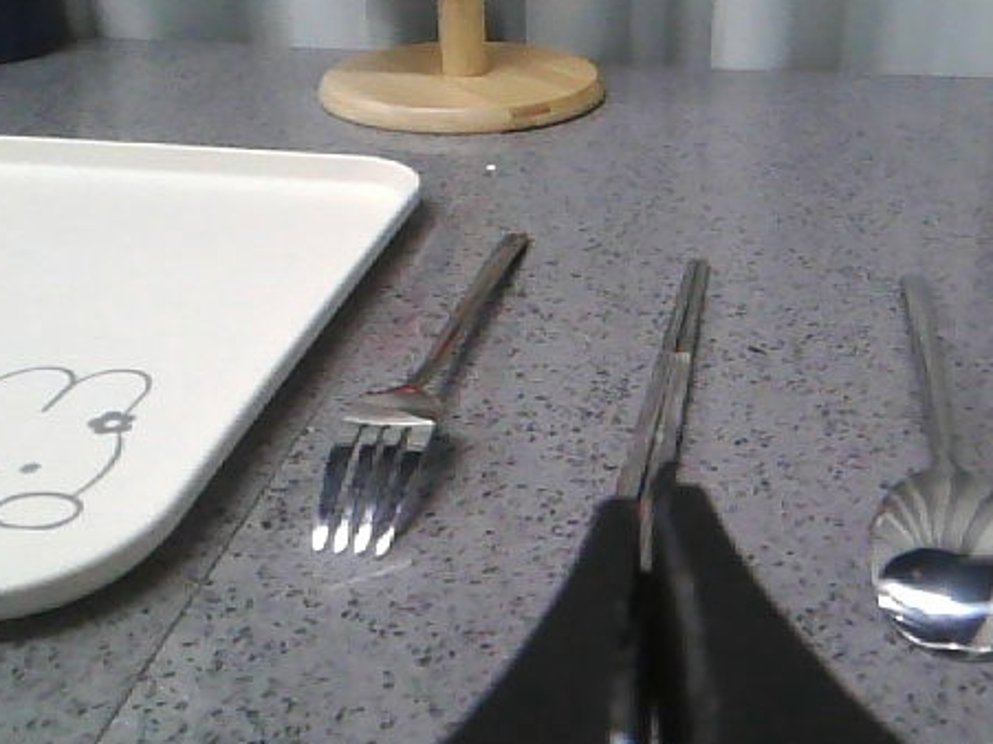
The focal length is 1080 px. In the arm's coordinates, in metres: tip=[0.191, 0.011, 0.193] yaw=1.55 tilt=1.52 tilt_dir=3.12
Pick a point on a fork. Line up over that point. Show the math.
Fork: pixel (399, 421)
Where the gripper would land: below the image
Error right in the image ≈ -0.066 m
Error up in the image ≈ 0.151 m
Image right, in the arm's axes = (cos(yaw), sin(yaw)) = (cos(1.55), sin(1.55)) = (0.021, 1.000)
Image up, in the arm's axes = (-sin(yaw), cos(yaw)) = (-1.000, 0.021)
Move = error right * image right + error up * image up = -0.066 * (0.021, 1.000) + 0.151 * (-1.000, 0.021) = (-0.152, -0.063) m
Target = tip + move = (0.191, 0.011) + (-0.152, -0.063) = (0.039, -0.052) m
Length of the move = sqrt((-0.152)^2 + (-0.063)^2) = 0.165 m
Already lined up (within 0.02 m)? 0.165 >= 0.02, so no
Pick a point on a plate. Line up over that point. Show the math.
Plate: pixel (135, 291)
Where the gripper would land: below the image
Error right in the image ≈ -0.171 m
Error up in the image ≈ 0.233 m
Image right, in the arm's axes = (cos(yaw), sin(yaw)) = (cos(1.55), sin(1.55)) = (0.021, 1.000)
Image up, in the arm's axes = (-sin(yaw), cos(yaw)) = (-1.000, 0.021)
Move = error right * image right + error up * image up = -0.171 * (0.021, 1.000) + 0.233 * (-1.000, 0.021) = (-0.237, -0.166) m
Target = tip + move = (0.191, 0.011) + (-0.237, -0.166) = (-0.046, -0.155) m
Length of the move = sqrt((-0.237)^2 + (-0.166)^2) = 0.289 m
Already lined up (within 0.02 m)? 0.289 >= 0.02, so no
